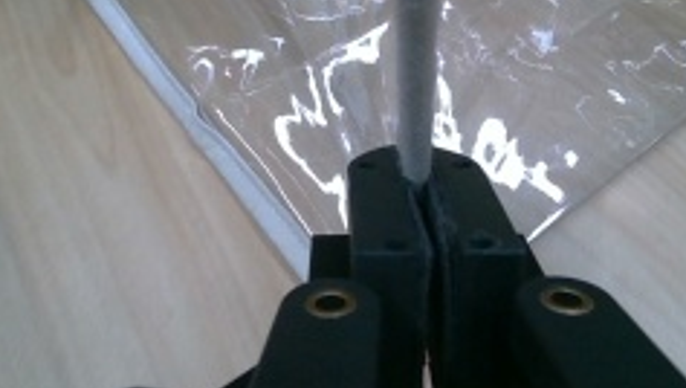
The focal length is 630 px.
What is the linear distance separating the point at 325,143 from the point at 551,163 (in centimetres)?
8.1

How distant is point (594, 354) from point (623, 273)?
156mm

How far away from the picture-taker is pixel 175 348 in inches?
7.95

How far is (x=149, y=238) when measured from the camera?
217 mm

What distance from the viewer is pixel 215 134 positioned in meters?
0.232

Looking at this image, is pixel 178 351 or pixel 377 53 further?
pixel 377 53

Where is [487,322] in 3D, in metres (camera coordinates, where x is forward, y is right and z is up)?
(0.078, 0.018, -0.016)

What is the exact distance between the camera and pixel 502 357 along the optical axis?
0.257 feet

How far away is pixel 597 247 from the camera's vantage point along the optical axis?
0.207 meters

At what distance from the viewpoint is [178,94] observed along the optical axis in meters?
0.240

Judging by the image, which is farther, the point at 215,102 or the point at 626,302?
the point at 215,102

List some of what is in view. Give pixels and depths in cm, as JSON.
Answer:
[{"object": "bag", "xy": [496, 82], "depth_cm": 23.5}]

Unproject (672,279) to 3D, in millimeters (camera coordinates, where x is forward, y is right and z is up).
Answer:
(202, 106, -27)

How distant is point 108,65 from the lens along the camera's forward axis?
0.812ft

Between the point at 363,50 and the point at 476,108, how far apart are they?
0.163 feet

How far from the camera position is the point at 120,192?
22.5cm

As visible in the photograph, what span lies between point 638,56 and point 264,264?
0.160 metres

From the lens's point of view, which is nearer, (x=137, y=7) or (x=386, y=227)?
(x=386, y=227)
